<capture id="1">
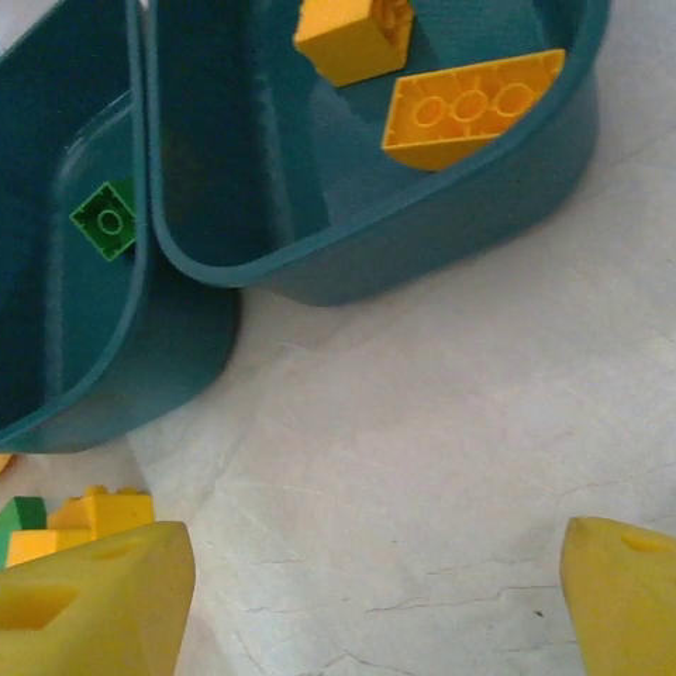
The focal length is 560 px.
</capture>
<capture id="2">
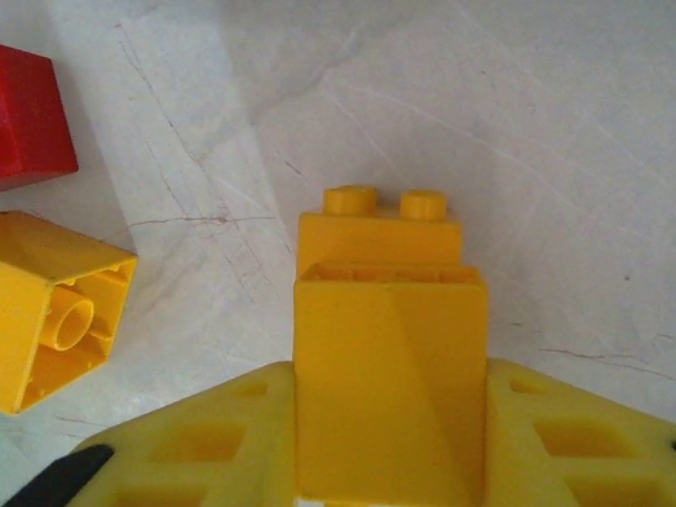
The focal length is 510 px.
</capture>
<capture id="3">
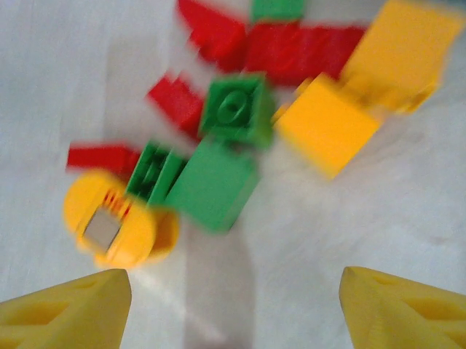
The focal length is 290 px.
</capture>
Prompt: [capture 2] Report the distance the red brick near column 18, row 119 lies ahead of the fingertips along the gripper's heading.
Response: 4.8 centimeters

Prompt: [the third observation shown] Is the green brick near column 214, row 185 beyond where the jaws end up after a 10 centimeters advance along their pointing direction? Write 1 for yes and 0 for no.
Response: 0

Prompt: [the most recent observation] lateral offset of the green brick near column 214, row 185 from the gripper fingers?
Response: 0.9 centimeters left

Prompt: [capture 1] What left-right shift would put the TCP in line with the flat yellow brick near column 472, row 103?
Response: 3.6 centimeters right

